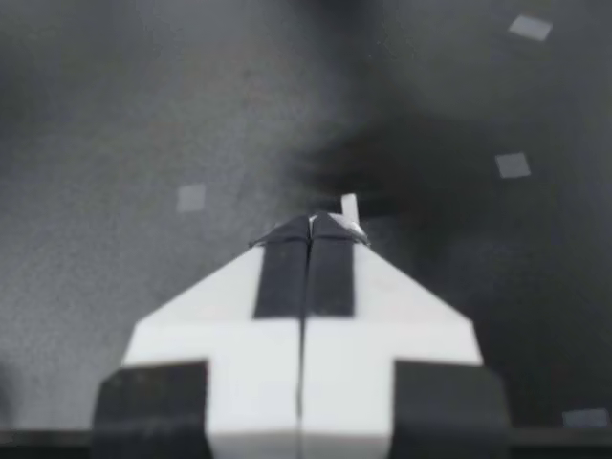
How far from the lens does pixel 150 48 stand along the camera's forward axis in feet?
1.684

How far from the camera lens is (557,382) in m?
0.325

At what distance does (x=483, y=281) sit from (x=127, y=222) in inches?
9.36

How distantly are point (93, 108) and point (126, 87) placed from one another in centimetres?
3.2

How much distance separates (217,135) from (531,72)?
23.5 cm

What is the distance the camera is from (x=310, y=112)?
1.483ft

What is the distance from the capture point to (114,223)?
0.420 metres

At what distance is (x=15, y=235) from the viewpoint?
1.392 feet

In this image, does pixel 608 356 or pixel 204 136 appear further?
pixel 204 136

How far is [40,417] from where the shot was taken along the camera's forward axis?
1.153ft

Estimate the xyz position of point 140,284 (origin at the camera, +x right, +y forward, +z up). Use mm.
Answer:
(-105, 392, -30)

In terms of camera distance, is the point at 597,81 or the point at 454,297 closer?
the point at 454,297

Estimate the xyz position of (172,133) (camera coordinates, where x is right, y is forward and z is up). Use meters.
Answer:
(-0.098, 0.459, 0.079)

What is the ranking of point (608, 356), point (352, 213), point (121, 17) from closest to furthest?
1. point (608, 356)
2. point (352, 213)
3. point (121, 17)

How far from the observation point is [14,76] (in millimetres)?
515

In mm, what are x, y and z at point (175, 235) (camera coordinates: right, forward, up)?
(-86, 409, 2)

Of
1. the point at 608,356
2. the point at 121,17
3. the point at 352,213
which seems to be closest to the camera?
the point at 608,356

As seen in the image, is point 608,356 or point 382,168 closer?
point 608,356

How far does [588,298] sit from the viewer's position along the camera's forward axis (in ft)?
1.143

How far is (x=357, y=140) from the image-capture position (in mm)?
433

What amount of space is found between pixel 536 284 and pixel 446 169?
9.9 centimetres

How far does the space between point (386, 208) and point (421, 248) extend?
37mm

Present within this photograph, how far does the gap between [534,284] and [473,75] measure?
17.6 cm
